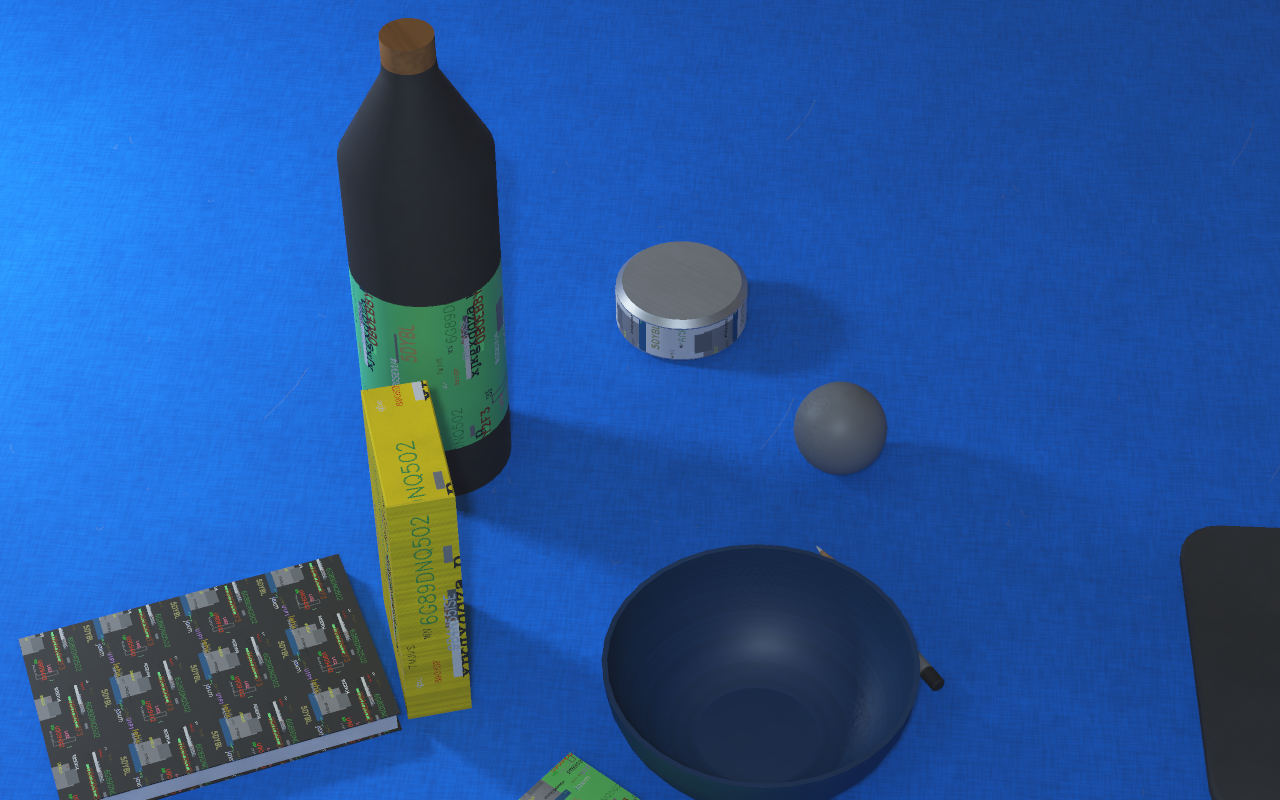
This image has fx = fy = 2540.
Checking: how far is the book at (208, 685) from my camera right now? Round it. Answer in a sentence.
It's about 1.4 meters away.
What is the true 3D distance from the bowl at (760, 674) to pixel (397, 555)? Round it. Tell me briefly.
Just about 0.2 meters.
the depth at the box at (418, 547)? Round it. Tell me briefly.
About 1.3 meters.
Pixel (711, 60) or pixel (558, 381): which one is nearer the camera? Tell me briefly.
Pixel (558, 381), it seems.
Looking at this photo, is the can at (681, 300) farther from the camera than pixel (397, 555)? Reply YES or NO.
YES
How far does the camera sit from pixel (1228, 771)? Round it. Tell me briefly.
1.4 meters.
